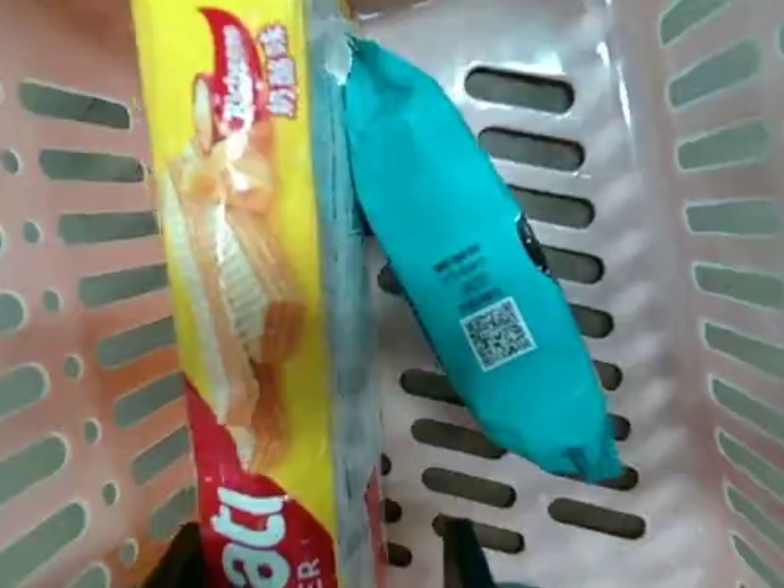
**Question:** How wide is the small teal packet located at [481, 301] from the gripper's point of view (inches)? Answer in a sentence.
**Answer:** The span of the small teal packet located at [481, 301] from edge to edge is 1.4 in.

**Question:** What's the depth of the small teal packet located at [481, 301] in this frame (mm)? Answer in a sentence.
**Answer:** The estimated depth of the small teal packet located at [481, 301] from the camera is 155 mm.

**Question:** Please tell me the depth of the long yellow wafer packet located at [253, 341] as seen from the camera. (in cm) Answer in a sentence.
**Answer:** The long yellow wafer packet located at [253, 341] has a depth from the camera of 11.4 cm.

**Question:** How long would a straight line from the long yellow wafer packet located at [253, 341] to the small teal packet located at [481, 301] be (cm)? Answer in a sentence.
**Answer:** The vector from the long yellow wafer packet located at [253, 341] to the small teal packet located at [481, 301] has a length of 6.6 cm.

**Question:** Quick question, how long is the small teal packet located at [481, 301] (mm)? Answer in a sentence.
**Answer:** The actual length of the small teal packet located at [481, 301] is close to 124 mm.

